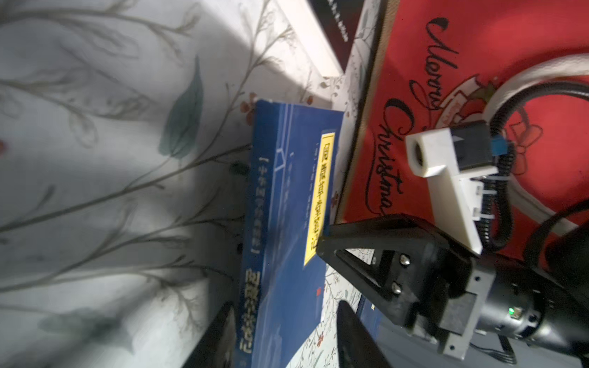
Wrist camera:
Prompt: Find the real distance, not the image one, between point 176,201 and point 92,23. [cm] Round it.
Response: 6 cm or so.

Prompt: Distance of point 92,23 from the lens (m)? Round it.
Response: Approximately 0.06 m.

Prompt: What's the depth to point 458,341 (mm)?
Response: Close to 148 mm.

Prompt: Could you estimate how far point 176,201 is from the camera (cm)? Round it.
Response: 9 cm from the camera.

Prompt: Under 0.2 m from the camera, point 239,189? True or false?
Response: true

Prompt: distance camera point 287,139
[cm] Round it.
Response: Depth: 10 cm.

